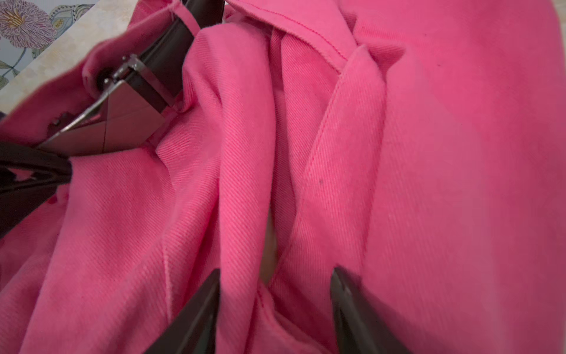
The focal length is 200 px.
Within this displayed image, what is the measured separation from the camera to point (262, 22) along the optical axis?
15.2cm

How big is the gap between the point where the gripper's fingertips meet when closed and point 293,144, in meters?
0.067

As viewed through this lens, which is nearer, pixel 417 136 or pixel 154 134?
pixel 417 136

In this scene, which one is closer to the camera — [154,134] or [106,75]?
[106,75]

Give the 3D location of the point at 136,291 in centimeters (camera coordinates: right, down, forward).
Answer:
(-6.2, 5.0, 8.8)

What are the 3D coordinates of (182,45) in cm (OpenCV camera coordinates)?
(-6.8, -8.4, 14.3)

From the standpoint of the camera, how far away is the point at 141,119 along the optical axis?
0.144 meters

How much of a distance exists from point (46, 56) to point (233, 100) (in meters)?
0.536

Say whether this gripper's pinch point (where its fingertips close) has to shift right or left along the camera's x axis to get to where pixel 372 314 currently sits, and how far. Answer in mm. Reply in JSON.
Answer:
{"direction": "right", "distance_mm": 32}

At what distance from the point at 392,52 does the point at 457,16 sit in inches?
1.99

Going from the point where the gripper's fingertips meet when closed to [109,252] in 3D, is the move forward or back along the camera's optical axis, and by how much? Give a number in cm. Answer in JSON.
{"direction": "forward", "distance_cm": 2.0}

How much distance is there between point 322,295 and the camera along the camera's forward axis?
0.300 feet

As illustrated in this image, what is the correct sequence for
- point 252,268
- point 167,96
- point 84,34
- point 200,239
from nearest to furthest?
point 252,268, point 200,239, point 167,96, point 84,34

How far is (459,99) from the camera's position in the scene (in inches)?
4.19

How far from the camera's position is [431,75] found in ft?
0.380

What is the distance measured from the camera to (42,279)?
120mm

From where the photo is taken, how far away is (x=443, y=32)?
0.127 metres

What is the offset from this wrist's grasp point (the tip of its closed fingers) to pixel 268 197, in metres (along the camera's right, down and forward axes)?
(-0.005, -0.038, 0.002)

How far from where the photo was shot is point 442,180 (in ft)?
0.264

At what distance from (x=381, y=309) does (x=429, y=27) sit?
0.529ft

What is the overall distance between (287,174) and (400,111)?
63mm

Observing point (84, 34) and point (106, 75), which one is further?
point (84, 34)

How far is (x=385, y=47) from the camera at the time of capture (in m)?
0.126

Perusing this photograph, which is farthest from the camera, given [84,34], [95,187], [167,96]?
[84,34]

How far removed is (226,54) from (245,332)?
0.134 metres

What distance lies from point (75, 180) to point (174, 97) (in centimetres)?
8.1

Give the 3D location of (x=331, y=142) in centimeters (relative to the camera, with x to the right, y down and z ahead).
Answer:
(2.6, -1.2, 9.4)
